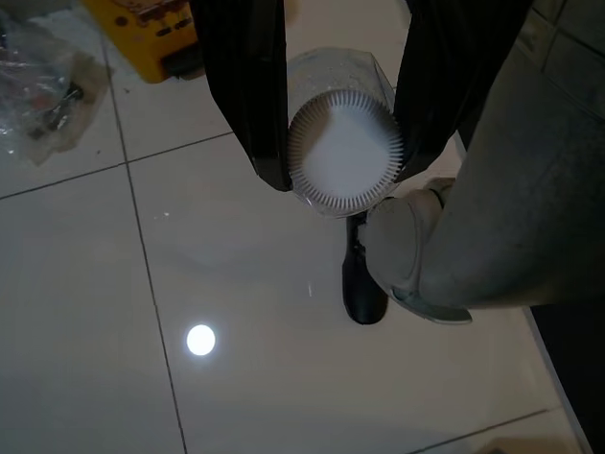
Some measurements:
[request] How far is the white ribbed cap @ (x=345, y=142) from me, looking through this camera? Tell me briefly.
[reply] Looks like 94 mm.
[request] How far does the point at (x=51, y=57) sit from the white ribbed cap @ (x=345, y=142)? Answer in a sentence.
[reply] That's roughly 666 mm.
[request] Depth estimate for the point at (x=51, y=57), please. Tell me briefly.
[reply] 577 mm or so.
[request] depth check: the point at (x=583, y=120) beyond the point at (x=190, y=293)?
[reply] No.
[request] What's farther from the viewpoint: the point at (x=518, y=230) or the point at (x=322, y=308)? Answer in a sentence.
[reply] I'd go with the point at (x=322, y=308).
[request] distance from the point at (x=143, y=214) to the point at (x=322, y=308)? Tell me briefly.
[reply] 329 mm
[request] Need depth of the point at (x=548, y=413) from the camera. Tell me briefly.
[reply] Somewhere near 536 mm.
